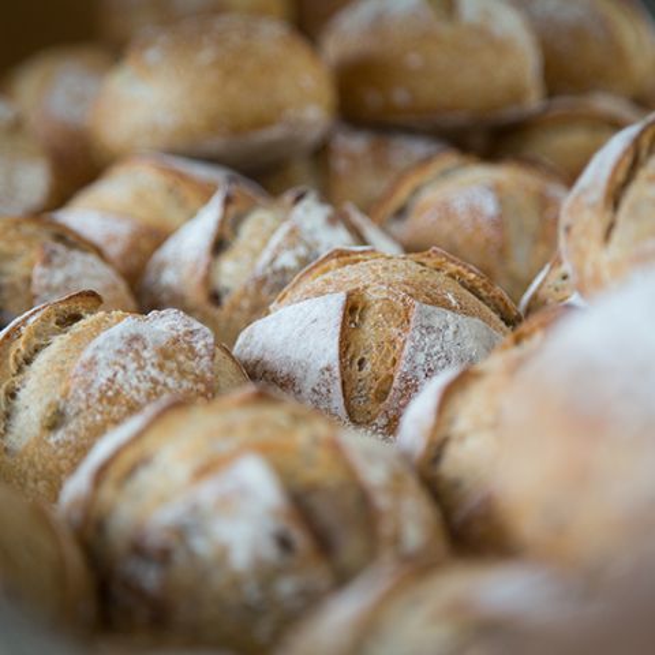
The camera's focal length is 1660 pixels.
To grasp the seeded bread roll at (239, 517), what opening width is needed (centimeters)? 9.5
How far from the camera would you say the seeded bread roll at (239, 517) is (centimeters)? 43.8
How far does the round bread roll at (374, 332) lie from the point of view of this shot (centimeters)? 57.3
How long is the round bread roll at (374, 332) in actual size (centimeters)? 9.5
